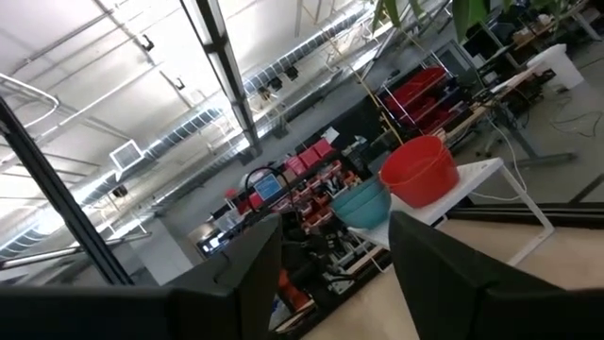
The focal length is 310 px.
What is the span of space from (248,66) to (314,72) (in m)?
1.126

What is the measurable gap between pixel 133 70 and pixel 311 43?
6.861 feet

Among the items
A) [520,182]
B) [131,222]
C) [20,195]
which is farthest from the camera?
[131,222]

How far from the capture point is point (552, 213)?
18.25 inches

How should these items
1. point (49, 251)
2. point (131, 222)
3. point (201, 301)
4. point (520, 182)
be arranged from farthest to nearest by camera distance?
1. point (131, 222)
2. point (49, 251)
3. point (520, 182)
4. point (201, 301)

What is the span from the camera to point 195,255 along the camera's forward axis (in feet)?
14.967

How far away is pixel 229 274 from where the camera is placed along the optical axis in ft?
0.206

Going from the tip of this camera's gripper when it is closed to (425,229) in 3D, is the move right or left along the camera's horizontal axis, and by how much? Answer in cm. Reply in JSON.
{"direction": "right", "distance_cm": 2.4}

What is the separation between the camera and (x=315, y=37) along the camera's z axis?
385.2cm

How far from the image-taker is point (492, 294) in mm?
55

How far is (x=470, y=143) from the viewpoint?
3762 mm

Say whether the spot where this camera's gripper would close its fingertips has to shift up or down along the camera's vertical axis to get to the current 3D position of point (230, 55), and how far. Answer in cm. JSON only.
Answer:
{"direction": "up", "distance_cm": 93.9}

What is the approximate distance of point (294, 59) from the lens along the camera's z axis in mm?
3922

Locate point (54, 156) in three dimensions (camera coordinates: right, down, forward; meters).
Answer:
(-2.689, -0.174, 3.268)

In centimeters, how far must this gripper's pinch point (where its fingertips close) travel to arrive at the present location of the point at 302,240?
53.5

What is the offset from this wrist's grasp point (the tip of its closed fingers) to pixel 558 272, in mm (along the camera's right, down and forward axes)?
(312, 108, 274)

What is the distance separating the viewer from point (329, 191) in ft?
8.019

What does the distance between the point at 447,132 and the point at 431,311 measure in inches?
116.60

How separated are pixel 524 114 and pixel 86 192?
16.358 feet

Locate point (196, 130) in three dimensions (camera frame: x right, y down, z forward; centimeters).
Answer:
(-129.5, -50.5, 371.1)

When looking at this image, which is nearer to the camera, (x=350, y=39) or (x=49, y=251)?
(x=49, y=251)

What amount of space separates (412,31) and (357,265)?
15.375ft

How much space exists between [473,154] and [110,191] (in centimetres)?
433.9

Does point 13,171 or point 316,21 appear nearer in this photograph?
point 13,171

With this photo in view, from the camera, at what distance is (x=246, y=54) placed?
3.646 metres

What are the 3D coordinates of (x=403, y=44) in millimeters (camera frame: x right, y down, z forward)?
(1517, -1931, 4612)

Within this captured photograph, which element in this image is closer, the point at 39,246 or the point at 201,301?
the point at 201,301
